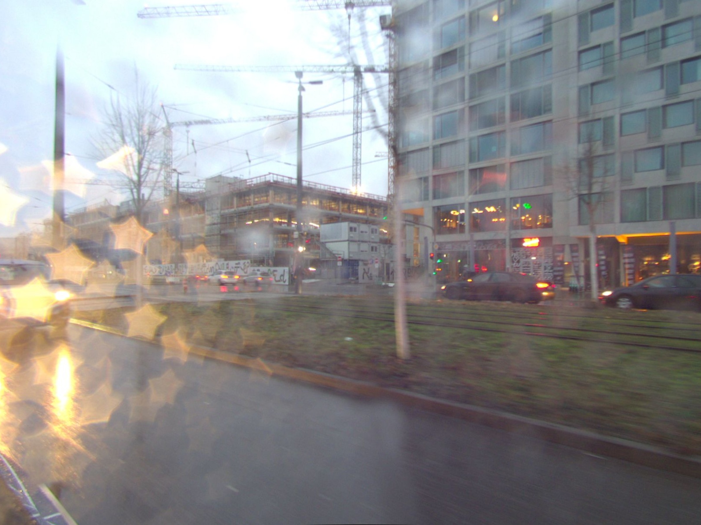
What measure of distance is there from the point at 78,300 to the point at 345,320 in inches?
574

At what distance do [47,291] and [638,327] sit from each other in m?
14.4

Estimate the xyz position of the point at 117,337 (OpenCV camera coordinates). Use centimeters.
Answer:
(-516, 163, 986)

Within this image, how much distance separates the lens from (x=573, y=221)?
112 ft

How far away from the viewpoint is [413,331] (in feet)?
31.6

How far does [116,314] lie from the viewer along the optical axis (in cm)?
1468

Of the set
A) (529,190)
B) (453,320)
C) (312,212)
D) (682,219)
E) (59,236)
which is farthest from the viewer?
(312,212)

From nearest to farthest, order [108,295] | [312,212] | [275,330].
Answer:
[275,330], [108,295], [312,212]

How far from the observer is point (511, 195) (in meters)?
39.9

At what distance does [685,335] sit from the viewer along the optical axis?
866 cm

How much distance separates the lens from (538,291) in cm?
1798

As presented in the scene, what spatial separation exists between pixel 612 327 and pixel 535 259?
3067 centimetres

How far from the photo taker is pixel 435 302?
58.0ft

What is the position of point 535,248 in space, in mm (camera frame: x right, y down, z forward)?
(16484, -1241, 38401)

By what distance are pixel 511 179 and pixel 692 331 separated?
33184 mm

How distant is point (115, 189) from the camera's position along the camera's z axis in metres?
13.7

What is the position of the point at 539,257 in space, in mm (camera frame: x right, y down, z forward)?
(16735, -478, 38253)

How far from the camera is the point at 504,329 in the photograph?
9606 mm

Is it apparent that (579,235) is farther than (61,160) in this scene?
Yes

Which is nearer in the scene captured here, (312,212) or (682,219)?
(682,219)

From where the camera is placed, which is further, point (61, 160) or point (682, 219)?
point (682, 219)

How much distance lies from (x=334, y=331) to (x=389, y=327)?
4.32ft

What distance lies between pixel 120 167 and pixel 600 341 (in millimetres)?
13826
